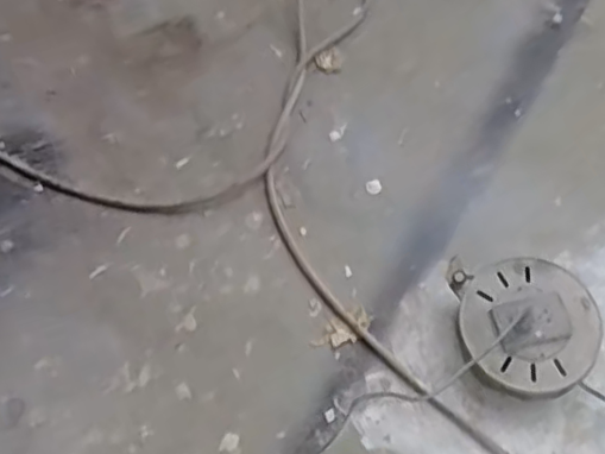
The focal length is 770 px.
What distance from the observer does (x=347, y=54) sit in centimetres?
154.7

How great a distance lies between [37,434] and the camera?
1.278 meters

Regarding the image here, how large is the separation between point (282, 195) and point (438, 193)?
285mm

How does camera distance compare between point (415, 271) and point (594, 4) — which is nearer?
point (415, 271)

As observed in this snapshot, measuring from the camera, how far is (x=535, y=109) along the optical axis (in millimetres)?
1453

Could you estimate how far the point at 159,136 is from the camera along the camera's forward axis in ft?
4.928

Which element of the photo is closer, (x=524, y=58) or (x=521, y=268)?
(x=521, y=268)

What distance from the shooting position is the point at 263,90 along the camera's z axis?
1.504m

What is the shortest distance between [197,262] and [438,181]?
45.8 cm

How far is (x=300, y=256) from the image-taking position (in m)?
1.364

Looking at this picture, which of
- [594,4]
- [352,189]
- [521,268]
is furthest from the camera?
[594,4]

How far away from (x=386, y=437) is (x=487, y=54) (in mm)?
782

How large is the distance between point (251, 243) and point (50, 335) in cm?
38.1

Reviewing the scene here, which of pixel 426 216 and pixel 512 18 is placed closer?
pixel 426 216

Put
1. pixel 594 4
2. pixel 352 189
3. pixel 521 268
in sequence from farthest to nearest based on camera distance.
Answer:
pixel 594 4 → pixel 352 189 → pixel 521 268

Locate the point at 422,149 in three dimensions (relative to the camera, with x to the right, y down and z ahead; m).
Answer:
(0.225, -0.146, 1.442)

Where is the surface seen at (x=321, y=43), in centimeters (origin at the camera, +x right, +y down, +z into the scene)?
(3.8, -36.5, 153.4)

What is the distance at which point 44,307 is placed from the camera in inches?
53.83

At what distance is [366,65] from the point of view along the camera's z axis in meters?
1.532

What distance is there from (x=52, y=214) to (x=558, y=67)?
99.9 centimetres

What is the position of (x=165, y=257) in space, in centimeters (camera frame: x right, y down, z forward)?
(-24.3, 5.4, 138.0)

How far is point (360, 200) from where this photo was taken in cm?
140.3

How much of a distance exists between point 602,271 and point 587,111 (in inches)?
12.46
